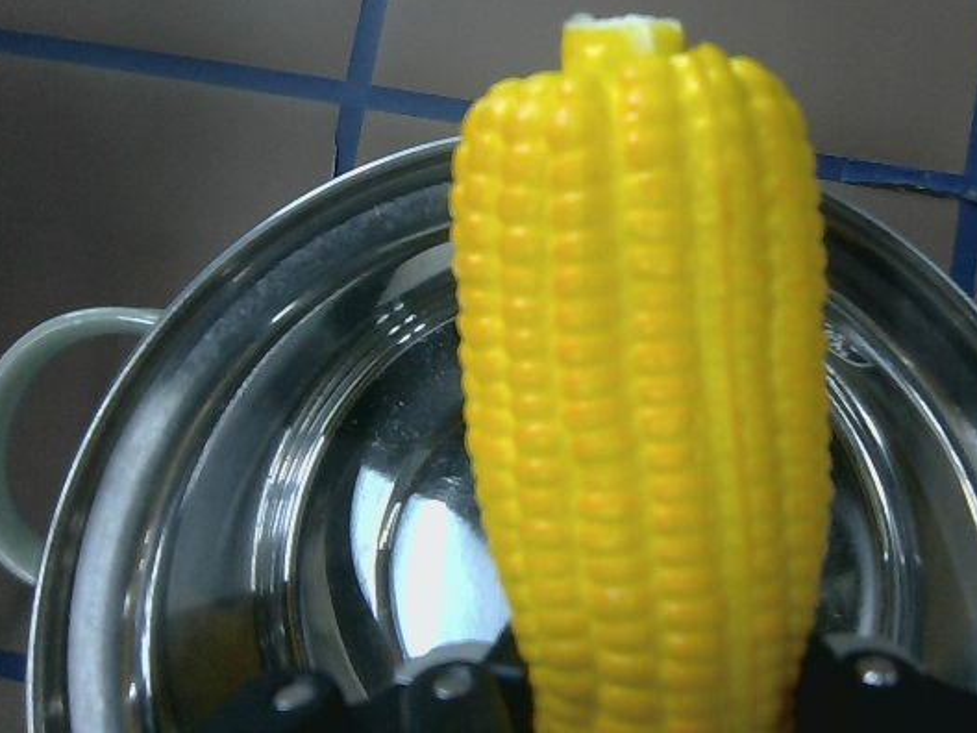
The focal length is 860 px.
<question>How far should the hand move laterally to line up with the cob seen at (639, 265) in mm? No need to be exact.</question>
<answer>4 mm left</answer>
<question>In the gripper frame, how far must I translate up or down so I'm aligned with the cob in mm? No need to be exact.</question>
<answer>65 mm up</answer>
